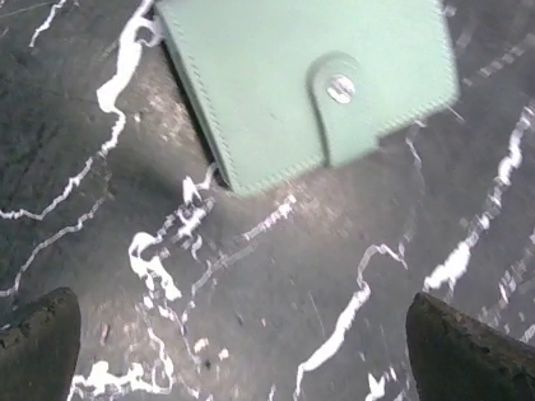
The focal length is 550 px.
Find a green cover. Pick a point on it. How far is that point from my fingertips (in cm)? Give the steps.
Where the fingertips would meet: at (241, 300), depth ≈ 14.9 cm
Green cover: at (325, 18), depth ≈ 20.5 cm
Ahead = object depth − fingertip depth = 20.5 − 14.9 = 5.6 cm
Right of the fingertips ≈ 3.1 cm
Down from the fingertips ≈ -9.8 cm
Total distance = √(ahead² + right² + down²) = √(5.6² + 3.1² + (-9.8)²) = 11.7 cm
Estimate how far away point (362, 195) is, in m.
0.246
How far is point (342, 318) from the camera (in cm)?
25.7
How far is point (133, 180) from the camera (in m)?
0.215
